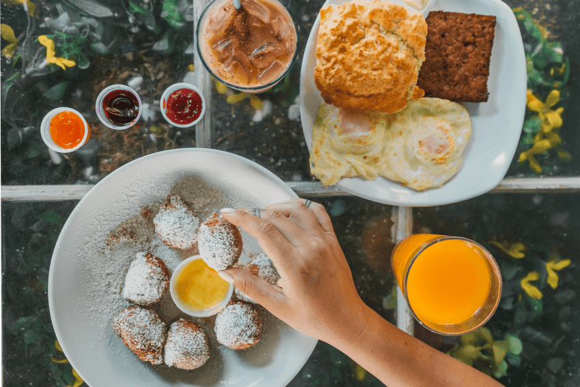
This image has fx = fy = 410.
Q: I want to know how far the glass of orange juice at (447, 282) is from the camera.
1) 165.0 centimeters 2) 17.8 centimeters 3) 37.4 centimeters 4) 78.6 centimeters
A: 3
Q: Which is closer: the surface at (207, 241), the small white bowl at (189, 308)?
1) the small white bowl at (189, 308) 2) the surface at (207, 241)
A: 2
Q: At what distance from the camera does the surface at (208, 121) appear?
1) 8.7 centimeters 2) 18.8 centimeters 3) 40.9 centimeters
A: 3
